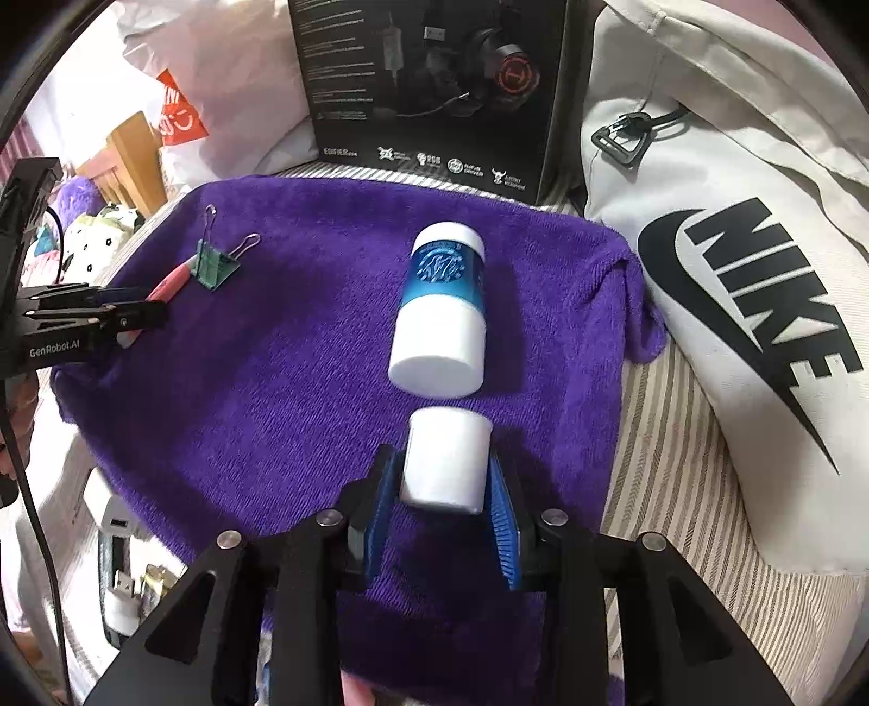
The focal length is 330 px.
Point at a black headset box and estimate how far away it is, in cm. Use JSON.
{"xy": [435, 82], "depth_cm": 16.3}
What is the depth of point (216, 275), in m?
0.17
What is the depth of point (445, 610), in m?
0.10
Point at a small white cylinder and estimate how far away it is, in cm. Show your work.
Position in the image: (446, 462)
Edge pixels: (440, 511), (453, 408)
Span in pixels = sqrt((453 - 440)**2 + (511 - 408)**2) = 104 px
Actual span ~ 3.4 cm
Depth = focal length * actual span / span in pixels = 330 * 3.4 / 104 = 10.8 cm
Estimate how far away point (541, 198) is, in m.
0.22
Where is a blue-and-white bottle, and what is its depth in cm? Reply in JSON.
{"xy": [443, 310], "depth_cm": 12.0}
